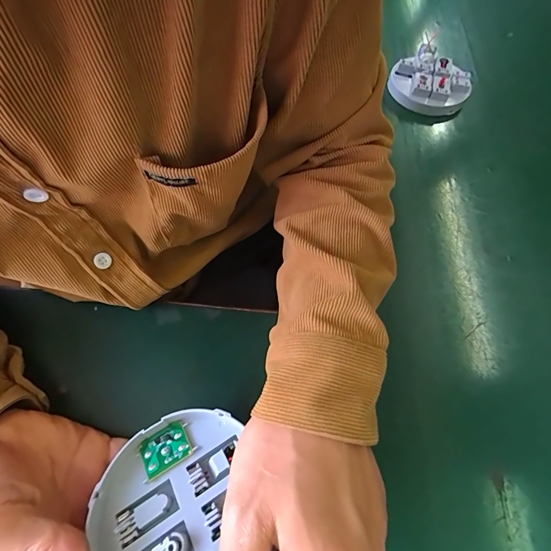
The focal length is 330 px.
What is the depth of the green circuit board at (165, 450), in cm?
21.1
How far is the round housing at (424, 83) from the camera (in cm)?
43.2
